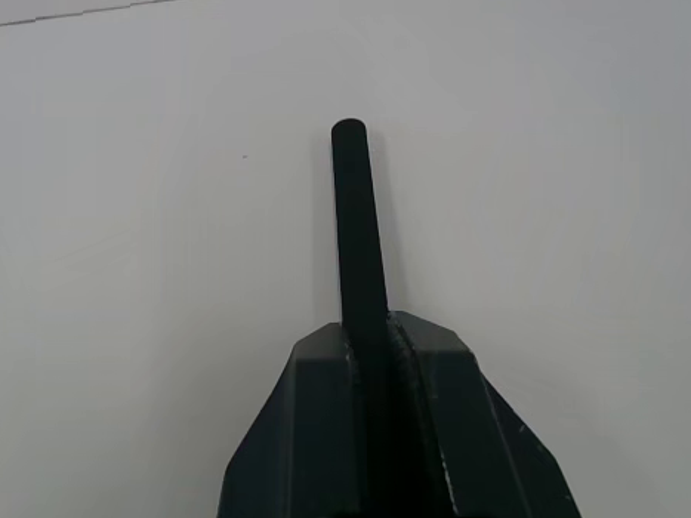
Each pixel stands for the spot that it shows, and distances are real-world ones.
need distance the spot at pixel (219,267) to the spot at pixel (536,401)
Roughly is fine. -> 6 cm
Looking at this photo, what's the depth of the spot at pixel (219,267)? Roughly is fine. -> 11 cm
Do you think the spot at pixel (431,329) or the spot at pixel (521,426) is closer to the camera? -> the spot at pixel (521,426)
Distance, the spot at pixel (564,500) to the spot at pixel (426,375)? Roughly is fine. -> 2 cm
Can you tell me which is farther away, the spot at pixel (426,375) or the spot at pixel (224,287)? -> the spot at pixel (224,287)
